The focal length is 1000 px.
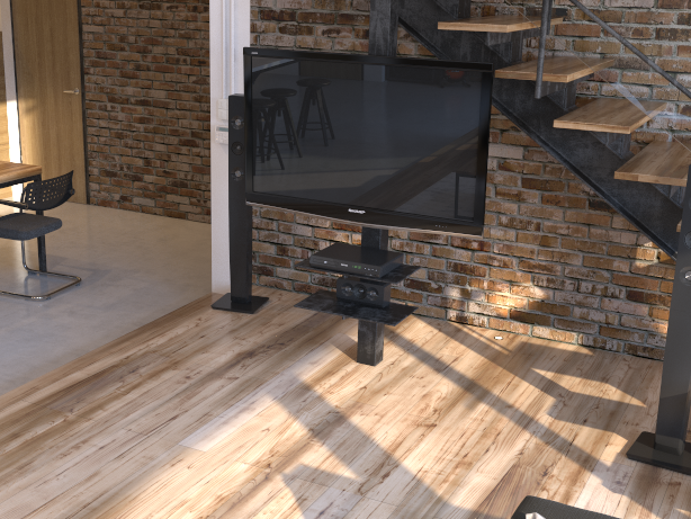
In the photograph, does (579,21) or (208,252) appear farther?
(208,252)

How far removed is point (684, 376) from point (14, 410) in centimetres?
280

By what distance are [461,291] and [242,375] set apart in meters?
1.41

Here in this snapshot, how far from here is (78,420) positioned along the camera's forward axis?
423cm

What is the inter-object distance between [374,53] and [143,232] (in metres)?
3.93

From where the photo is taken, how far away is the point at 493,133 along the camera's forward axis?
17.1 ft

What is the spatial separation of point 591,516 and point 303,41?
3658 millimetres

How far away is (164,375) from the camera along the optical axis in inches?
186

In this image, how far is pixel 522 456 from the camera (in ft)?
13.3

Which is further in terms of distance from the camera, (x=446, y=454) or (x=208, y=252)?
(x=208, y=252)

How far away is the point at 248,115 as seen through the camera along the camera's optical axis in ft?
15.5

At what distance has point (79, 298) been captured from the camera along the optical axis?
636 centimetres

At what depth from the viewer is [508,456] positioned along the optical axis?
4062mm

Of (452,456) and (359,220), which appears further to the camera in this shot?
(359,220)

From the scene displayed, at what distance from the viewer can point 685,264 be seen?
3.87m

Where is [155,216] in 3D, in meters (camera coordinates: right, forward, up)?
(-1.62, 8.47, 0.37)

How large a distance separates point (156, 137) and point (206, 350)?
3.70 meters

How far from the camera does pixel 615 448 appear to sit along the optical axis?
4168 millimetres

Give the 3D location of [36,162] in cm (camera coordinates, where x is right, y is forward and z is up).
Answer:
(-281, 895, 88)

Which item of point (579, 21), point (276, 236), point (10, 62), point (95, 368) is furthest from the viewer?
point (10, 62)

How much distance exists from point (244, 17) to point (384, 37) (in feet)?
4.81

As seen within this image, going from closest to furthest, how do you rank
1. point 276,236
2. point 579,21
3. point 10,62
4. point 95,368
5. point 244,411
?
point 579,21 → point 244,411 → point 95,368 → point 276,236 → point 10,62

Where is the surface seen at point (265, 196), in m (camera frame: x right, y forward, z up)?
(-0.39, 4.79, 0.30)
